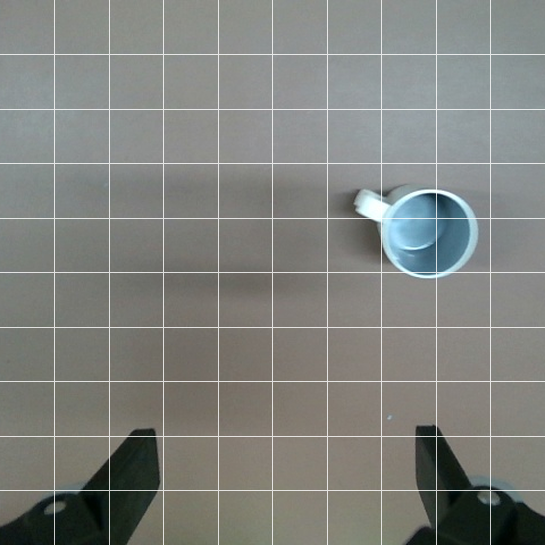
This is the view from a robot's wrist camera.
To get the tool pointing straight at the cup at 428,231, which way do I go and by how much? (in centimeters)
Right 13.6 cm; up 7.0 cm

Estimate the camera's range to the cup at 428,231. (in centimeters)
Around 48.4 cm

